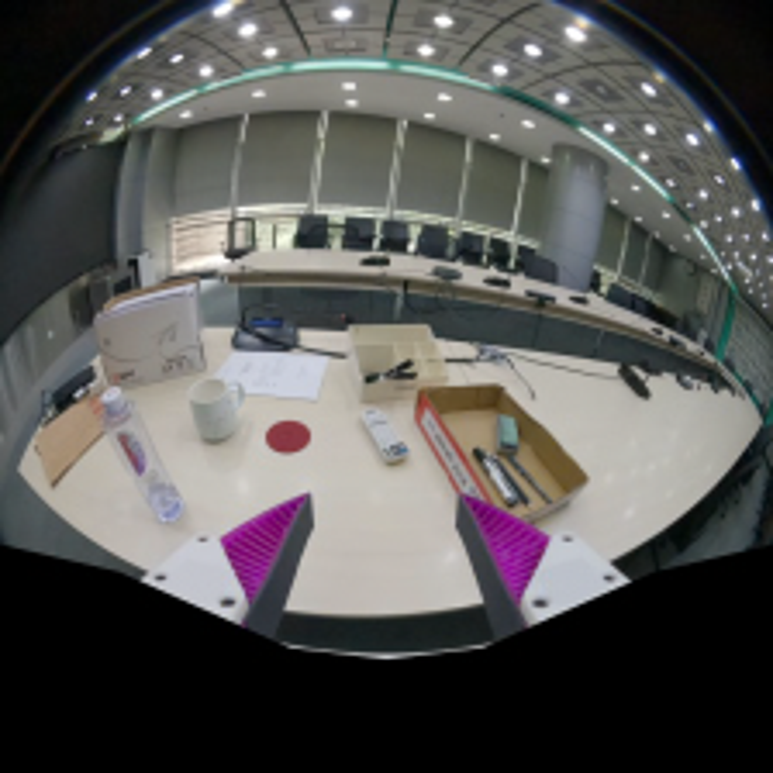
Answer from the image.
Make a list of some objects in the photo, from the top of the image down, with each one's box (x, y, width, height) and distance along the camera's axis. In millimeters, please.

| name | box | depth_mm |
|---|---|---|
| cardboard box | [93, 280, 114, 106] | 557 |
| cardboard box | [349, 324, 100, 80] | 724 |
| white paper sheet | [217, 352, 111, 48] | 735 |
| white mug | [190, 380, 55, 62] | 474 |
| cardboard box | [414, 383, 173, 138] | 660 |
| white remote control | [362, 407, 45, 55] | 538 |
| red round coaster | [266, 421, 45, 31] | 561 |
| black marker | [473, 449, 45, 58] | 552 |

